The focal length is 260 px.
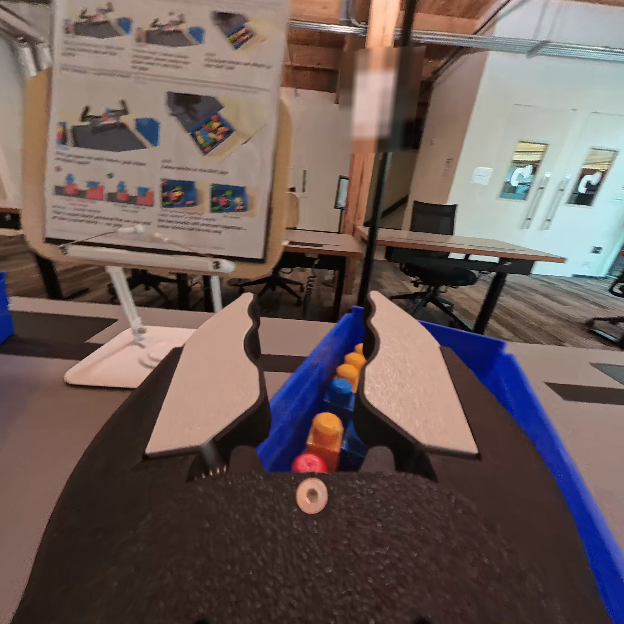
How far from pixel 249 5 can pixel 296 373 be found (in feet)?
1.45

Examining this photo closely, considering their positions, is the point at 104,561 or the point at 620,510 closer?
the point at 104,561

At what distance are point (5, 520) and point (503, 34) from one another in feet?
18.45

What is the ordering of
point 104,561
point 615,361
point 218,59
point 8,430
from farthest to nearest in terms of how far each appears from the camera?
point 615,361, point 218,59, point 8,430, point 104,561

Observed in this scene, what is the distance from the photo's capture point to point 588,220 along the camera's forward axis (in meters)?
4.32

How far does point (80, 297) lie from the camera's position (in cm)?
223.1

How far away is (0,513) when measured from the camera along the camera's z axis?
0.698 ft

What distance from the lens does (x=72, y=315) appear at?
0.52 meters

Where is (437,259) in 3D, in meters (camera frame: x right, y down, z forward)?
(0.809, -0.336, 1.685)

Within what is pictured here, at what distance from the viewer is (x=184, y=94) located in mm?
324

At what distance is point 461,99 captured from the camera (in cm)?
407.2

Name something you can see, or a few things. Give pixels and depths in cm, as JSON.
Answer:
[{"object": "blue block", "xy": [339, 391], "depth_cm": 29.6}, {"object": "orange block", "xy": [326, 435], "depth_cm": 24.5}, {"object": "red block", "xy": [309, 463], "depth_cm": 21.0}]

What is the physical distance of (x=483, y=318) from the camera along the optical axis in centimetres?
212.5

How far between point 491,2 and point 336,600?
567.7 cm

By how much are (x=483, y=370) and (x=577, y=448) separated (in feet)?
0.46

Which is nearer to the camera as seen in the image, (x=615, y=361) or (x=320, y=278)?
(x=615, y=361)

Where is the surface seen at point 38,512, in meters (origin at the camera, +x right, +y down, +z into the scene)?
(-0.224, 0.165, 0.215)

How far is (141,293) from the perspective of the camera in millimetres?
2418
